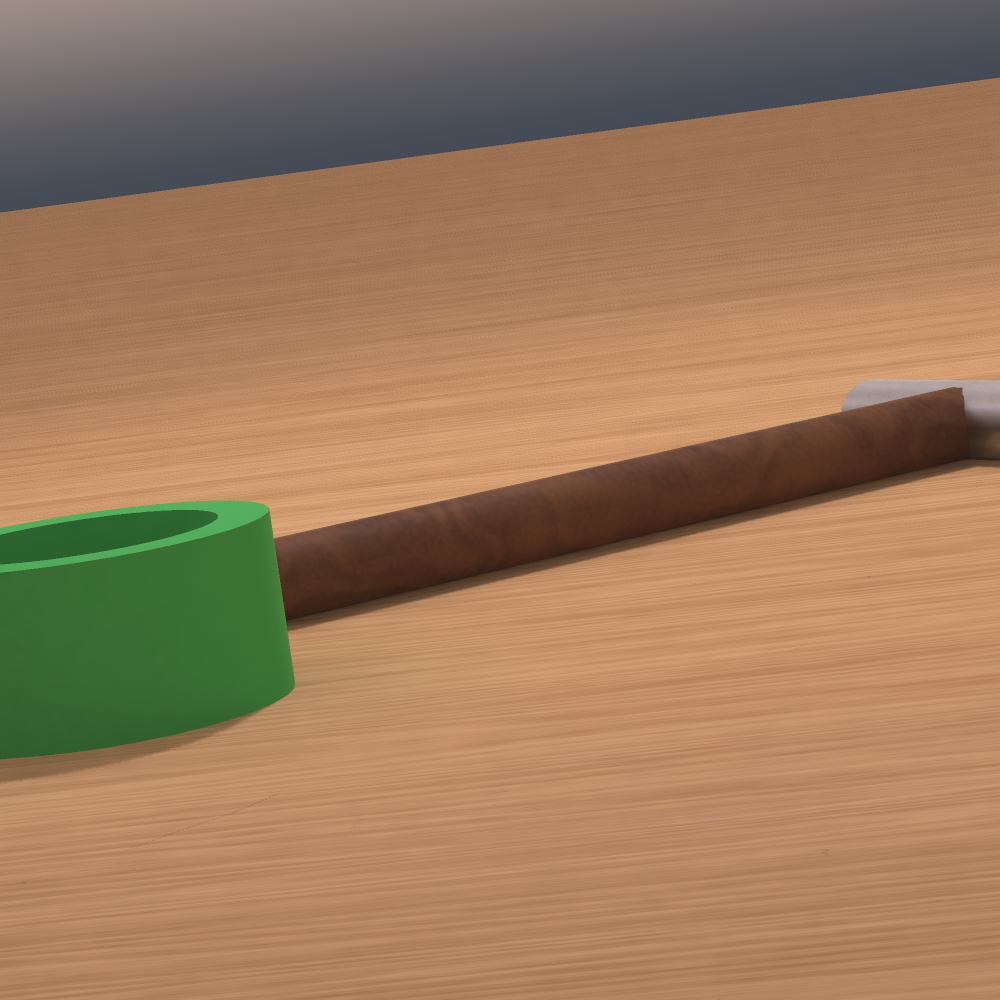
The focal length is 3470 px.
Question: Range to the hammer located at 641,494? In centimeters, please. Digits only.
Answer: 109.5

Question: how far away is the spot at 498,306 from the camera in this shot
In centimeters, please. Digits only.
Answer: 215.0

Question: Compared with the spot at 975,640, is the spot at 559,528 closer to the camera?
Answer: No

Question: Report the point-to-point distance between the spot at 975,640 and the hammer located at 641,494. In centimeters, please. Digits only.
Answer: 24.6

